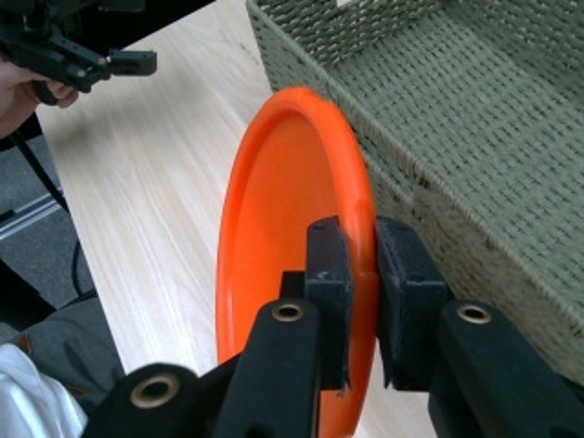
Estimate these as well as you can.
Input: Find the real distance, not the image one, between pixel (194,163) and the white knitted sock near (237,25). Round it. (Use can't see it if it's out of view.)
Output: can't see it
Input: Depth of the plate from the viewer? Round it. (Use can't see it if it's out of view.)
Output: About 21 centimetres
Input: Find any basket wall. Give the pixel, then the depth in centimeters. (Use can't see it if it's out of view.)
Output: (515,165), 35 centimetres
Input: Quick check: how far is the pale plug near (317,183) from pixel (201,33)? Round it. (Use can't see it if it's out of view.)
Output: can't see it
